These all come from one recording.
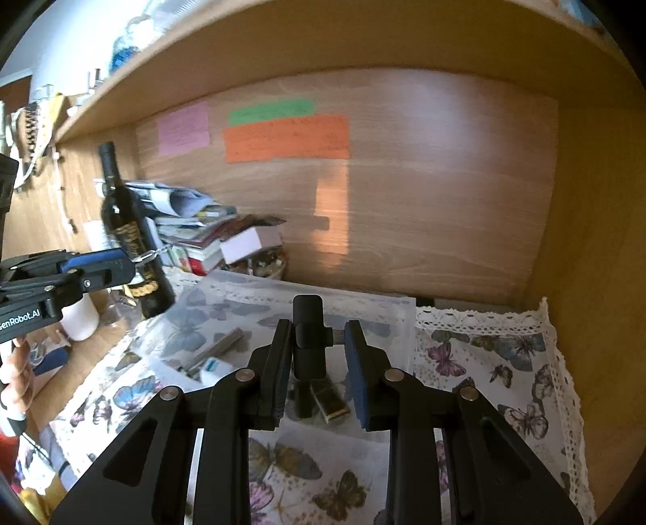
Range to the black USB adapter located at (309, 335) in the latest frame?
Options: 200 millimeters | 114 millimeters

114 millimeters

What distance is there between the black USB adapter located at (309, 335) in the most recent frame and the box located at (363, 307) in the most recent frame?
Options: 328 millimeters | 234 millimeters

234 millimeters

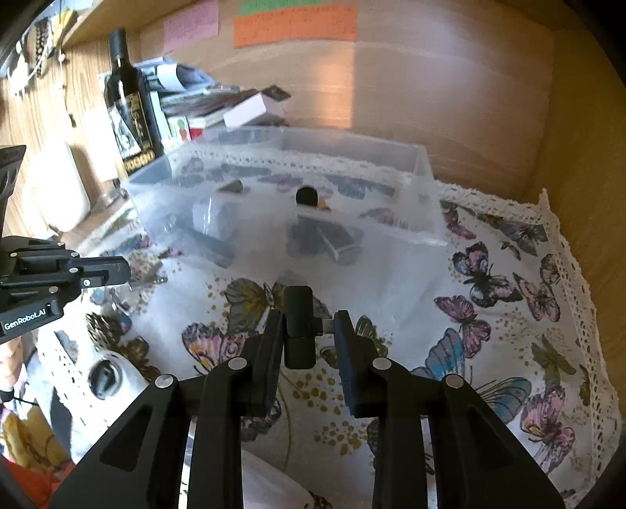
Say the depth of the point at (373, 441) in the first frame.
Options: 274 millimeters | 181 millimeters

181 millimeters

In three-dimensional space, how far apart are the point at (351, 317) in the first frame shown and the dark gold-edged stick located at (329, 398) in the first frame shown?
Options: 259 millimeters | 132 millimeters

132 millimeters

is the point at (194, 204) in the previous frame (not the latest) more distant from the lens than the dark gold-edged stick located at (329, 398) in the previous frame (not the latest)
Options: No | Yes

Yes

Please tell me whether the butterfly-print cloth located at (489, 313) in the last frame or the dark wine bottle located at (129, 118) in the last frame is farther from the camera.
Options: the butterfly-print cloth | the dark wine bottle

the dark wine bottle

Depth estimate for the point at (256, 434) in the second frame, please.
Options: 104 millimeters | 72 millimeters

104 millimeters

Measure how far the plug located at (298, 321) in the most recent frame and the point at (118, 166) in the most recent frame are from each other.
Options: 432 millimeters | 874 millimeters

432 millimeters

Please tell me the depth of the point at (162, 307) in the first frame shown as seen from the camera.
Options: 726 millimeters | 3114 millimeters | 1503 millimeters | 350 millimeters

350 millimeters

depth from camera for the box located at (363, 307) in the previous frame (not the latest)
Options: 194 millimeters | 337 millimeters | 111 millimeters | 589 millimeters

337 millimeters

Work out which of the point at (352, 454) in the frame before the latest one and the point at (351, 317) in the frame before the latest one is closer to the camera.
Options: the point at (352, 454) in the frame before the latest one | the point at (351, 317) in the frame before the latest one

the point at (352, 454) in the frame before the latest one

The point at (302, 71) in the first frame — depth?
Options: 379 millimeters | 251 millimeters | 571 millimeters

251 millimeters

